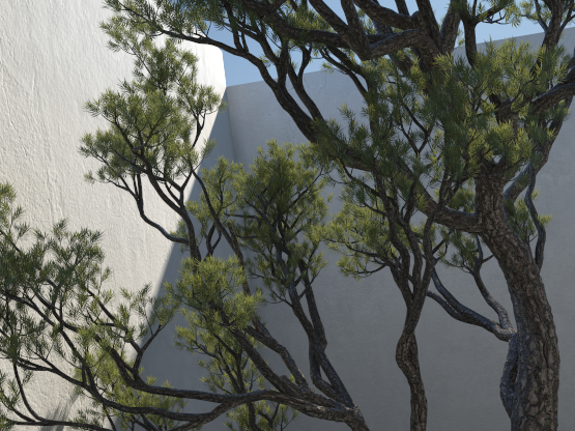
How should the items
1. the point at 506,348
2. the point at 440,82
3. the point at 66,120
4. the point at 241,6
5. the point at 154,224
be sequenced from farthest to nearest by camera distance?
the point at 506,348
the point at 66,120
the point at 154,224
the point at 440,82
the point at 241,6

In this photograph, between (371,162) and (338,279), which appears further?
(338,279)

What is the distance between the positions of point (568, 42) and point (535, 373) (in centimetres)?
356

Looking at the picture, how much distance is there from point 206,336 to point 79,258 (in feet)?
3.18

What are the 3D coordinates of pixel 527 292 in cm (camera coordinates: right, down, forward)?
(81, 26, 304)

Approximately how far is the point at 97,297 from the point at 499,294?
147 inches

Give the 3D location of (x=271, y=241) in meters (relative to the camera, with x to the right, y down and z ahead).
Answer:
(-0.06, 0.11, 3.69)

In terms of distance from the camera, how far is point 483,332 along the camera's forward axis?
5859mm

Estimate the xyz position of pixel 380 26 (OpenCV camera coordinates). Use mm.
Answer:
(323, -647, 3204)

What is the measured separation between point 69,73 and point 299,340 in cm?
278

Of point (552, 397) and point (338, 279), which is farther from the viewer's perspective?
point (338, 279)

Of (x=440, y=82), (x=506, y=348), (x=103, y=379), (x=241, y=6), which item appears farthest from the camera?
(x=506, y=348)

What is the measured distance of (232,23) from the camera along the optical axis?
2.58 meters

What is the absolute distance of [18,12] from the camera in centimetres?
359

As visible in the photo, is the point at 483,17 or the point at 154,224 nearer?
the point at 483,17

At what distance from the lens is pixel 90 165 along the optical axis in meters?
4.00

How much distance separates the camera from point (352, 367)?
6.03 m

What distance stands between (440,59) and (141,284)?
242cm

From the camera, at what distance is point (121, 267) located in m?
4.14

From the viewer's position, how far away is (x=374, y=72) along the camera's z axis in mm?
2722

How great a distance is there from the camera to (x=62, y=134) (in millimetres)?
3782

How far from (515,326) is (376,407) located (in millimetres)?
1055

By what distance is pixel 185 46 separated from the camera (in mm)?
5637
